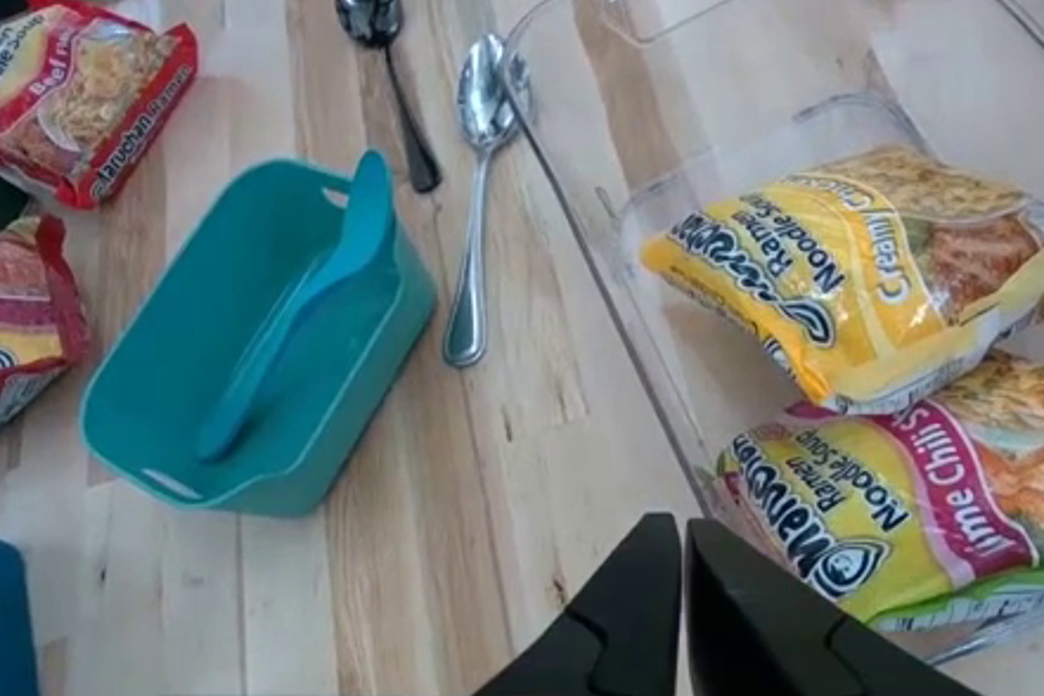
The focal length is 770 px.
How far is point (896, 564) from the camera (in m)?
0.190
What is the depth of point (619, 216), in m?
0.368
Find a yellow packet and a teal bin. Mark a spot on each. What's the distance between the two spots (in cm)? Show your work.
Yellow packet: at (886, 261), depth: about 23.7 cm
Teal bin: at (266, 235), depth: about 37.5 cm
Difference across the image: about 25.8 cm
Depth difference = 37.5 - 23.7 = 13.8 cm
Straight-line distance = sqrt(difference across the image^2 + depth difference^2) = sqrt(25.8^2 + 13.8^2) = 29.3 cm
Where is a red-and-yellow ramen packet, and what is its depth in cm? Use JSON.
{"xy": [67, 105], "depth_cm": 43.8}
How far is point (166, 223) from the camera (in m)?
0.445
